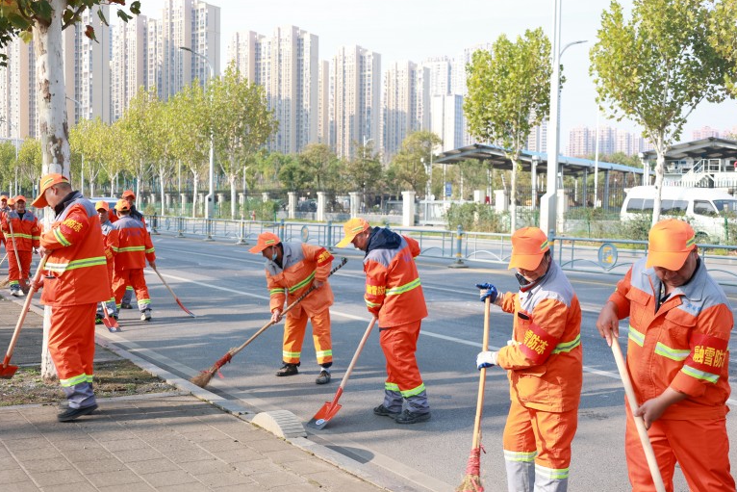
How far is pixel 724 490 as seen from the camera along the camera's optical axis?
3526mm

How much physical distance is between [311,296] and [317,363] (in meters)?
1.39

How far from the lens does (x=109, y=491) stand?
182 inches

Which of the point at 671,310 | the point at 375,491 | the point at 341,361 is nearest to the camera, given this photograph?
the point at 671,310

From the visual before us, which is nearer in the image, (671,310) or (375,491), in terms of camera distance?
(671,310)

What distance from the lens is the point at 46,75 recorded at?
722 centimetres

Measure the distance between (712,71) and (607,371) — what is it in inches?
889

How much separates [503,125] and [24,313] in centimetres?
3032

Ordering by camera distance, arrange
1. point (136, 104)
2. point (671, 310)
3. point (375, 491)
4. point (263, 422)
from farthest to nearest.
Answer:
point (136, 104)
point (263, 422)
point (375, 491)
point (671, 310)

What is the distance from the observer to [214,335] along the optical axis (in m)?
10.5

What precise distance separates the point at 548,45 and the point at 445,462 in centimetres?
3173

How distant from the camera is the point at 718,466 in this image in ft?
11.5

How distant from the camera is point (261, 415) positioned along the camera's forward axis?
6.11 m

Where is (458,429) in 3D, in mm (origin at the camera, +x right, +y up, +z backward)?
(701, -1433, -6327)

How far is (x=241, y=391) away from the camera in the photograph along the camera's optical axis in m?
7.54

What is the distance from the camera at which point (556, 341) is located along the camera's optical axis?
12.9ft

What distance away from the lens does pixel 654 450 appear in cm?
368

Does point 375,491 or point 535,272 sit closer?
point 535,272

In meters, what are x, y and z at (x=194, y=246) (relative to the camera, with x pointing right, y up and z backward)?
(-6.57, 0.00, -30.64)

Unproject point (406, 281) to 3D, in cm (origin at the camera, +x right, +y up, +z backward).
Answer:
(30, -28, -633)

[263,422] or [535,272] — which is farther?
[263,422]

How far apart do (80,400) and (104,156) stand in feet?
216

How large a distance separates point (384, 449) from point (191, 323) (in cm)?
635
